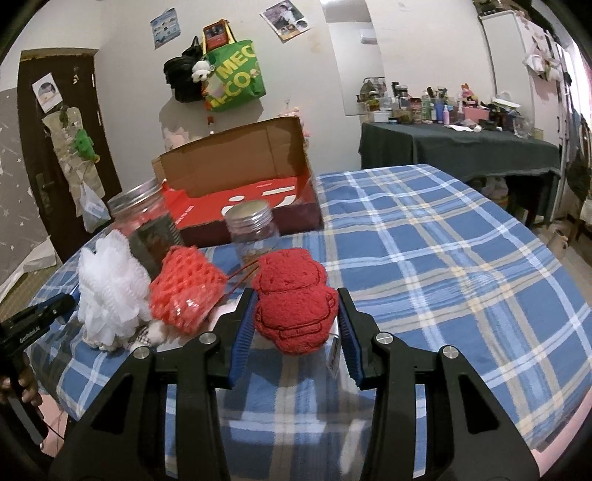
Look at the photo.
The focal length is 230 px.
Of the spot at (347, 200) and the spot at (143, 164), the one in front from the camera's view is the spot at (347, 200).
Along the camera's viewing axis, the spot at (143, 350) is 60 millimeters out.
The spot at (222, 100) appears at a camera distance of 1034 millimeters.
Comparing the spot at (459, 325) with the spot at (125, 186), the object at greater depth is the spot at (125, 186).
Measured from the camera, the spot at (236, 54) is 886 millimeters away.
